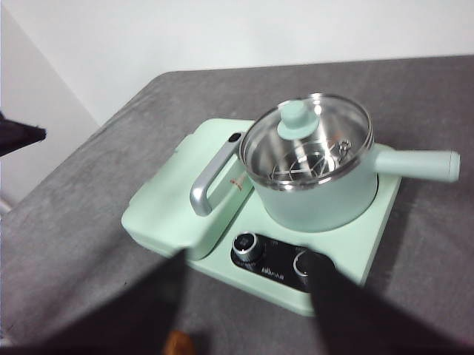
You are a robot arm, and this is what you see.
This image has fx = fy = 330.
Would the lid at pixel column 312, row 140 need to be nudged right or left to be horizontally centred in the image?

Left

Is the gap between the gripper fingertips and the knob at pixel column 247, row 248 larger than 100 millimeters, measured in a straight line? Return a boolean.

True

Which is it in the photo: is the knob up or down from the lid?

Down

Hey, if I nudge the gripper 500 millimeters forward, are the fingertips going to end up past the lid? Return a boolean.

True

